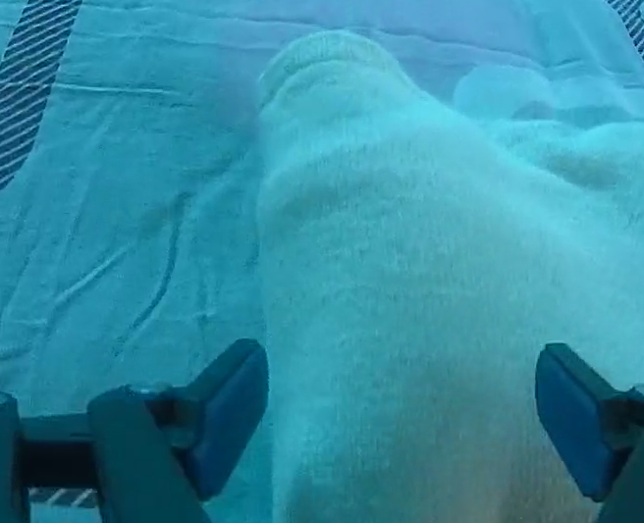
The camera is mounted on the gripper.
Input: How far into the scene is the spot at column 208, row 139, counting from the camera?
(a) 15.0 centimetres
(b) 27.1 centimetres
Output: (b) 27.1 centimetres
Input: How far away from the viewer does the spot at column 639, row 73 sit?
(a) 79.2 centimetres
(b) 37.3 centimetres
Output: (b) 37.3 centimetres
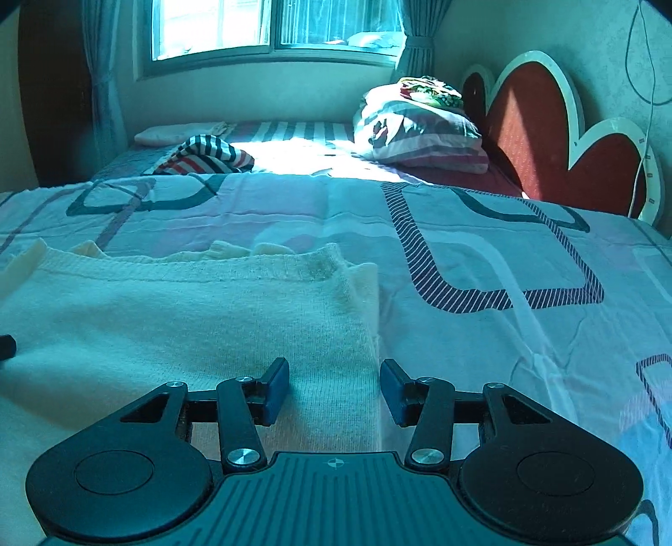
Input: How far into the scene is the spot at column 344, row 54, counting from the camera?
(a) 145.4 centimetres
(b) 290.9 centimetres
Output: (a) 145.4 centimetres
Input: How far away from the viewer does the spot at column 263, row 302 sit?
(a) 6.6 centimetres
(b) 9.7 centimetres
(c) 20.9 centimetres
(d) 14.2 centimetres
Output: (c) 20.9 centimetres
